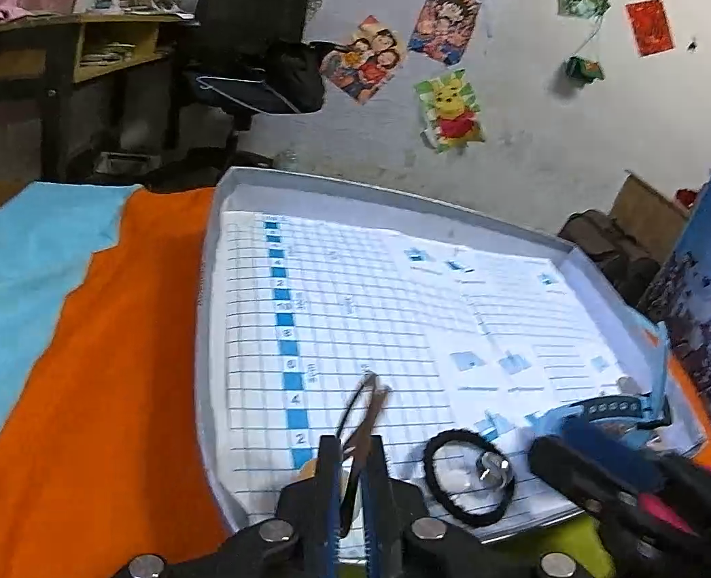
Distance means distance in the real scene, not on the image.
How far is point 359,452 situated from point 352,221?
22.3cm

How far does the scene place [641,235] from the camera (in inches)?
48.76

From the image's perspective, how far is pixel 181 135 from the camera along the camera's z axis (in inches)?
68.45

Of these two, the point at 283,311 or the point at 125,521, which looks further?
the point at 283,311

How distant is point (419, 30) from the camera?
5.327ft

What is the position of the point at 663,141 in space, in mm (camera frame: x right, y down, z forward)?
(1879, -978, 1945)

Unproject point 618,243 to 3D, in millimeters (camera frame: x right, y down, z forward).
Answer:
(851, -172, 1166)

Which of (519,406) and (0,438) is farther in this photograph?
(519,406)

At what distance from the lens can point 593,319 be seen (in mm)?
349

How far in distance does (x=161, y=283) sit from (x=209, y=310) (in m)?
0.073

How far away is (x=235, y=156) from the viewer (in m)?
1.691

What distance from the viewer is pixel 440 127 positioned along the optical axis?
6.229 ft

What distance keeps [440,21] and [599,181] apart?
127.4 cm

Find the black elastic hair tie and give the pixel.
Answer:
(468, 484)

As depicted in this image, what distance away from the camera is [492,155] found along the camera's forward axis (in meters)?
1.996

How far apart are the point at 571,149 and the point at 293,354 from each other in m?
2.302

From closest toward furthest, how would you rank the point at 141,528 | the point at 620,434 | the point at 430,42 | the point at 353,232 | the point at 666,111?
the point at 141,528, the point at 620,434, the point at 353,232, the point at 430,42, the point at 666,111

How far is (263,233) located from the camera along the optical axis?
0.892 feet
